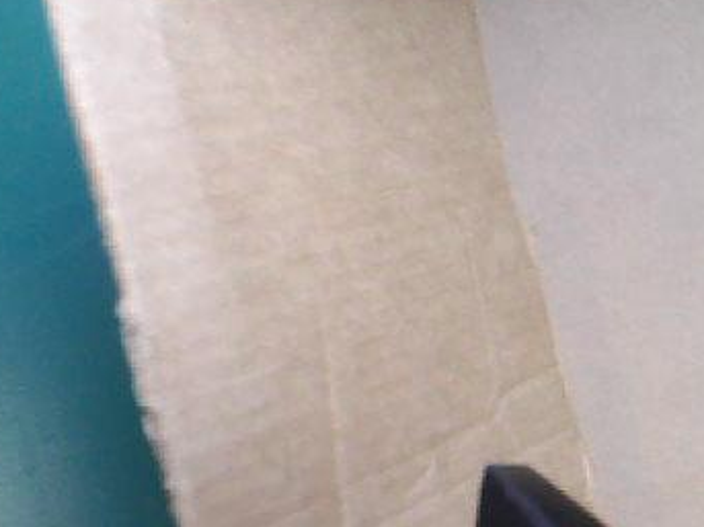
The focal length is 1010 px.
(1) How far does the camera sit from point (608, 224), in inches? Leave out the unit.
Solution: 9.9
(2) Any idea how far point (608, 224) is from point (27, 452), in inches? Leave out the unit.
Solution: 6.2
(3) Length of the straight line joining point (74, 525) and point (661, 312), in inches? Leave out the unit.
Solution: 6.2
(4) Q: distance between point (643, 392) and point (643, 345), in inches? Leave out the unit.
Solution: 0.4
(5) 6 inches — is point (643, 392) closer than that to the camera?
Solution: No.
